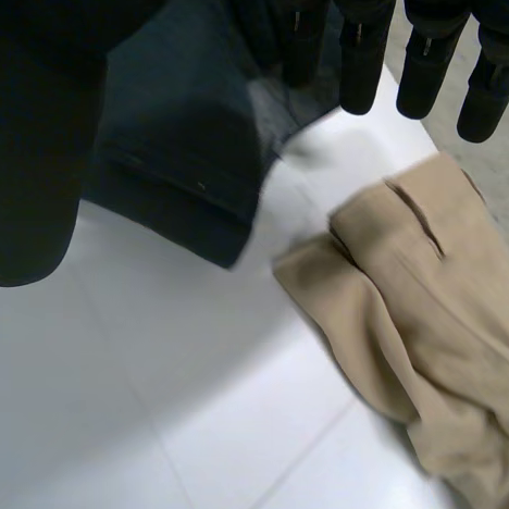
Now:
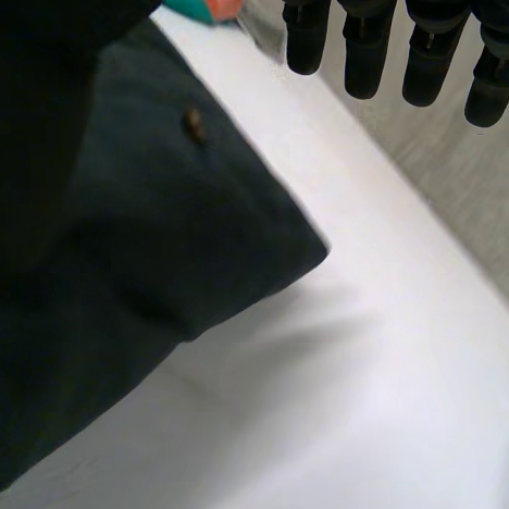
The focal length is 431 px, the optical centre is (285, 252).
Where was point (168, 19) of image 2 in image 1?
out of view
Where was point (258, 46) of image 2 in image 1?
out of view
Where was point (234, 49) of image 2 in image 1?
out of view
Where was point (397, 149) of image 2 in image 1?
out of view
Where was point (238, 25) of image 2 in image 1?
out of view
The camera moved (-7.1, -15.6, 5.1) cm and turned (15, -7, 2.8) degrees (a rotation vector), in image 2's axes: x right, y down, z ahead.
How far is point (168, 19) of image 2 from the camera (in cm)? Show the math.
Match in image 1: out of view, so can't triangulate
Depth ≈ 45.6 cm
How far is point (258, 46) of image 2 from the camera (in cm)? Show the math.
Match in image 1: out of view, so can't triangulate
Depth ≈ 61.6 cm
